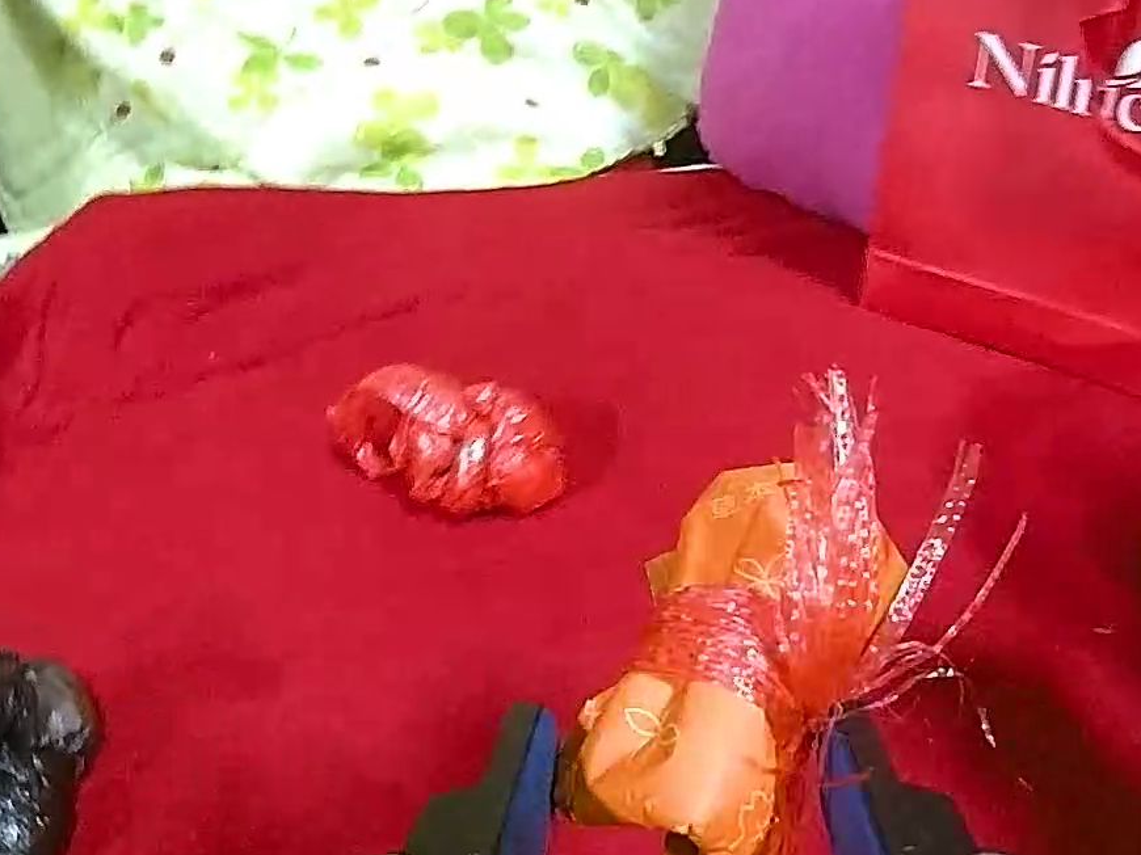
**If the robot was trying to centre the red cloth at (261,559), did its aim overshoot to the right?**
yes

**Suppose the image is mirrored across its vertical midline. Is the red cloth at (261,559) then left or right of centre?**
right

